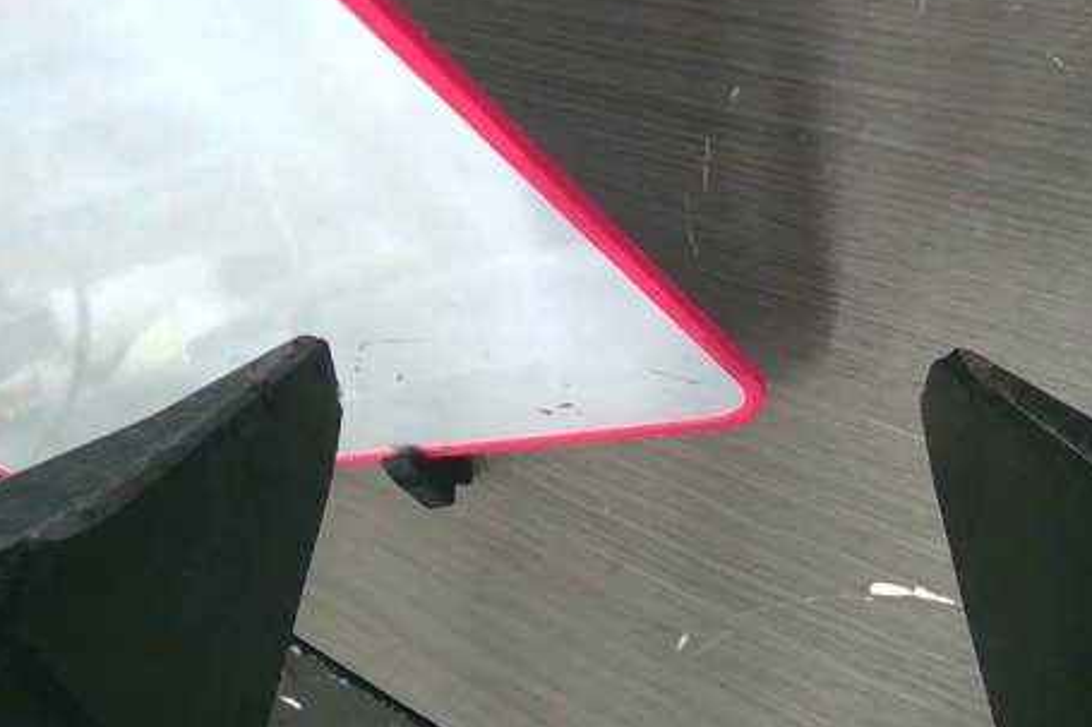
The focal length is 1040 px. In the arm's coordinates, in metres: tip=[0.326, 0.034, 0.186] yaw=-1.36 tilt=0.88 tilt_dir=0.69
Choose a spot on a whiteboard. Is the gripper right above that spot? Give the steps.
Whiteboard: pixel (73, 147)
Going straight down, the gripper lands at: (930, 239)
Offset right in the image ≈ -0.165 m
Offset up in the image ≈ 0.029 m
Image right, in the arm's axes = (cos(yaw), sin(yaw)) = (cos(-1.36), sin(-1.36)) = (0.209, -0.978)
Image up, in the arm's axes = (-sin(yaw), cos(yaw)) = (0.978, 0.209)
Move = offset right × image right + offset up × image up = -0.165 × (0.209, -0.978) + 0.029 × (0.978, 0.209) = (-0.006, 0.167) m
Goal = tip + move = (0.326, 0.034) + (-0.006, 0.167) = (0.320, 0.201) m
Distance to move = √((-0.006)² + 0.167²) = 0.167 m
Lined up (within 0.02 m)? 0.167 ≥ 0.02, so no
